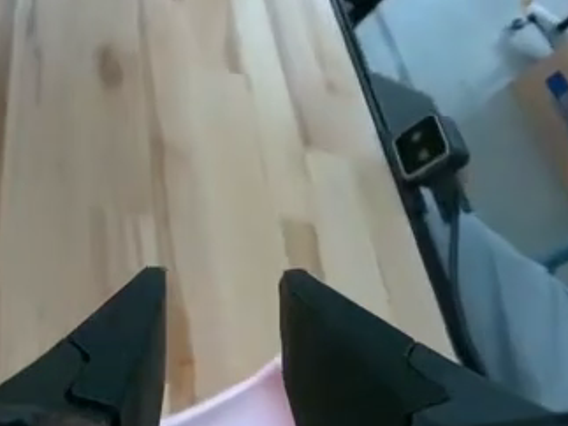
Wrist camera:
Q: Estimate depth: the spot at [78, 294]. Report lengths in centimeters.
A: 27.3cm
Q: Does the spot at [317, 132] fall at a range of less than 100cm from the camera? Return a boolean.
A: true
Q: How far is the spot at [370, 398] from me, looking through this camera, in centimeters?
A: 7.1cm
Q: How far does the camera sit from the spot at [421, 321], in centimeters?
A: 42.7cm
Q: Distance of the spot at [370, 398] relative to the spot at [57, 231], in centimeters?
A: 24.8cm
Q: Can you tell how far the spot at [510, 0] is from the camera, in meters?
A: 4.545m
